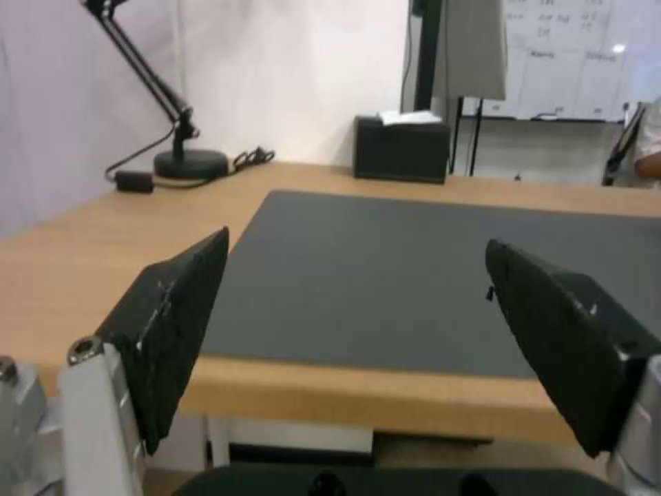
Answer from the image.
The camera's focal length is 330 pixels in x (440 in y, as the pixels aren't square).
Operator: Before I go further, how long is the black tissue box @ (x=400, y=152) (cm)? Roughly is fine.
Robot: 20
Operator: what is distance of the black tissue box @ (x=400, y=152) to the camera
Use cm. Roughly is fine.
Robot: 72
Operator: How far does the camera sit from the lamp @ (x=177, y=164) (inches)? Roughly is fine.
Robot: 26
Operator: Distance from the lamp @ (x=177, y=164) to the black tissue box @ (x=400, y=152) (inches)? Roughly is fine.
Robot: 18
